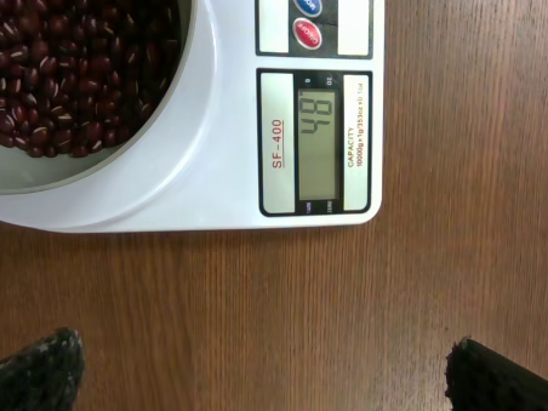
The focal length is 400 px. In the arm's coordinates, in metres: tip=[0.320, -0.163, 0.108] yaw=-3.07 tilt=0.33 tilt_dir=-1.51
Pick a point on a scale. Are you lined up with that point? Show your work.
Scale: at (253, 157)
Where the gripper would land: (269, 254)
Error right in the image ≈ -0.007 m
Error up in the image ≈ 0.052 m
Image right, in the arm's axes = (cos(yaw), sin(yaw)) = (cos(-3.07), sin(-3.07)) = (-0.997, -0.072)
Image up, in the arm's axes = (-sin(yaw), cos(yaw)) = (0.072, -0.997)
Move = error right * image right + error up * image up = -0.007 * (-0.997, -0.072) + 0.052 * (0.072, -0.997) = (0.011, -0.051) m
New position = tip + move = (0.320, -0.163) + (0.011, -0.051) = (0.331, -0.214) m
Length of the move = sqrt(0.011^2 + (-0.051)^2) = 0.052 m
Lined up (within 0.02 m)? 0.052 >= 0.02, so no
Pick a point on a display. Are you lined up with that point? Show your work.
Display: at (318, 177)
Where the gripper would land: (269, 254)
Error right in the image ≈ 0.023 m
Error up in the image ≈ 0.042 m
Image right, in the arm's axes = (cos(yaw), sin(yaw)) = (cos(-3.07), sin(-3.07)) = (-0.997, -0.072)
Image up, in the arm's axes = (-sin(yaw), cos(yaw)) = (0.072, -0.997)
Move = error right * image right + error up * image up = 0.023 * (-0.997, -0.072) + 0.042 * (0.072, -0.997) = (-0.020, -0.044) m
New position = tip + move = (0.320, -0.163) + (-0.020, -0.044) = (0.300, -0.207) m
Length of the move = sqrt((-0.020)^2 + (-0.044)^2) = 0.048 m
Lined up (within 0.02 m)? 0.048 >= 0.02, so no
